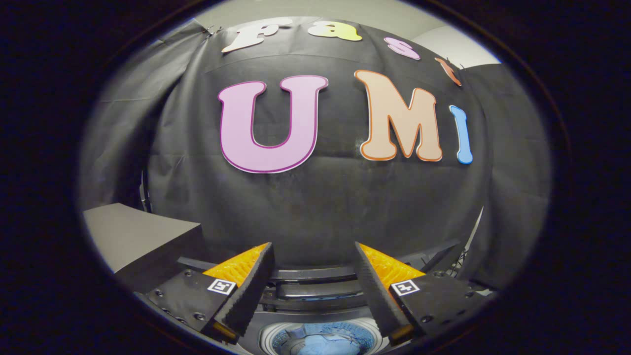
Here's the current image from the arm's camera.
(1) What distance separates the black booth cloth @ <315, 207> from the camera? Reply in plain English.
Solution: 41.5 cm from the camera.
(2) What distance separates the spot at pixel <377, 225> from the camera? Reply in plain English.
Solution: 43.9 cm from the camera.
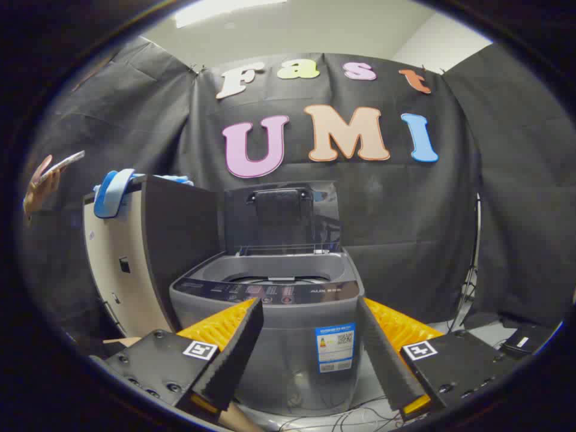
(3) What distance separates the spot at pixel <410, 257> from the camera? Reply in plain English.
Solution: 70.4 cm from the camera.
(4) What distance separates the spot at pixel <273, 219> from the camera? Reply in plain English.
Solution: 58.3 cm from the camera.
